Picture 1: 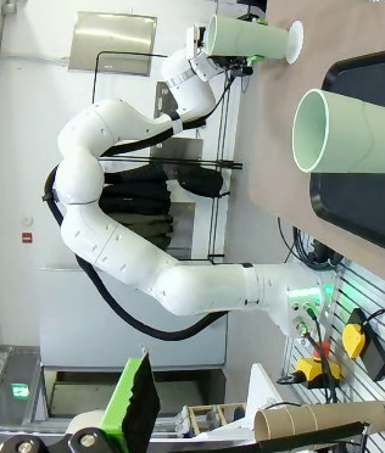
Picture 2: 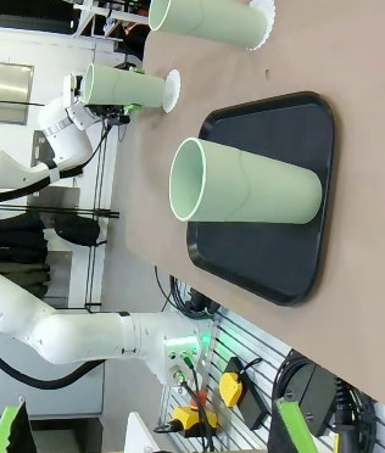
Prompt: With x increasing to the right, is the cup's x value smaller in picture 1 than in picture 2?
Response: no

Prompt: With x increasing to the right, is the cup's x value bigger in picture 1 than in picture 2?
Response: yes

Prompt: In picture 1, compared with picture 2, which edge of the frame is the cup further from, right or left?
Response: left

